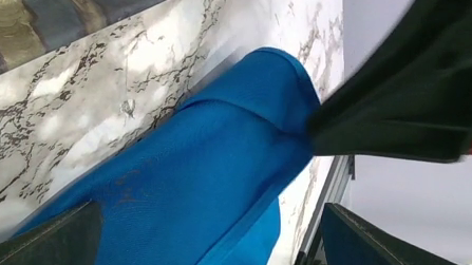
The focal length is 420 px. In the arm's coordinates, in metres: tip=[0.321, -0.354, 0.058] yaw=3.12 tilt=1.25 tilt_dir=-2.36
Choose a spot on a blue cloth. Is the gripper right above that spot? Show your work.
Blue cloth: pixel (185, 197)
Where the gripper would land: (122, 203)
Gap right in the image ≈ 0.038 m
Gap up in the image ≈ -0.004 m
Image right, in the arm's axes = (cos(yaw), sin(yaw)) = (cos(3.12), sin(3.12)) = (-1.000, 0.022)
Image up, in the arm's axes = (-sin(yaw), cos(yaw)) = (-0.022, -1.000)
Move = gap right × image right + gap up × image up = 0.038 × (-1.000, 0.022) + (-0.004) × (-0.022, -1.000) = (-0.038, 0.005) m
Target = tip + move = (0.321, -0.354) + (-0.038, 0.005) = (0.283, -0.349) m
Length of the move = √((-0.038)² + 0.005²) = 0.038 m
Lined up (within 0.02 m)? 0.038 ≥ 0.02, so no
